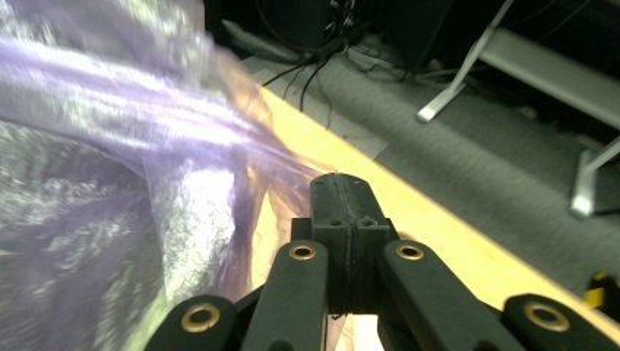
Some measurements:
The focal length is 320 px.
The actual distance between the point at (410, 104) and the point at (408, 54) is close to 26 centimetres.
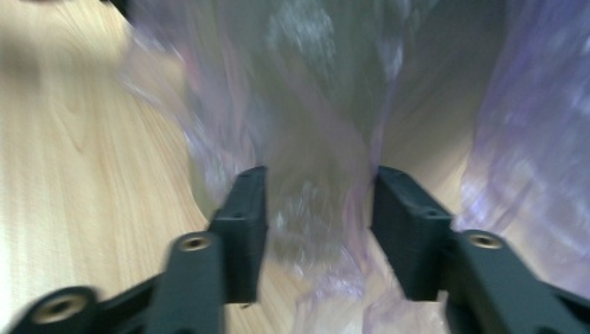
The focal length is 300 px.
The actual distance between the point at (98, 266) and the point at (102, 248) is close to 1 centimetre.
